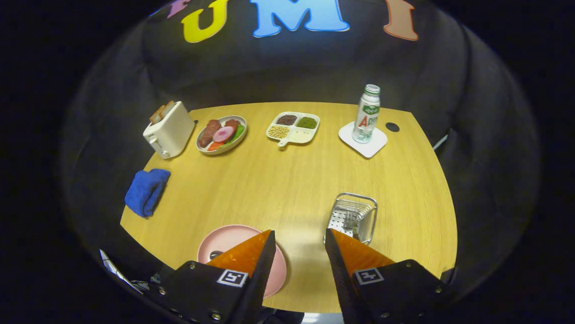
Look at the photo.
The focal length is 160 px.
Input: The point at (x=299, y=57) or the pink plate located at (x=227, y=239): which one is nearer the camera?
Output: the pink plate located at (x=227, y=239)
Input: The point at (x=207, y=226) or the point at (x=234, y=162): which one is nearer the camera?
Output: the point at (x=207, y=226)
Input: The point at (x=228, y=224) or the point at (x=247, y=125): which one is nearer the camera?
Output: the point at (x=228, y=224)
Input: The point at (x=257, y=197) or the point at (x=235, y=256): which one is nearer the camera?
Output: the point at (x=235, y=256)
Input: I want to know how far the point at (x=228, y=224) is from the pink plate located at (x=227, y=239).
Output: ~4.3 centimetres
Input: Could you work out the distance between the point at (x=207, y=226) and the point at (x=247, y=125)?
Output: ~41.3 centimetres
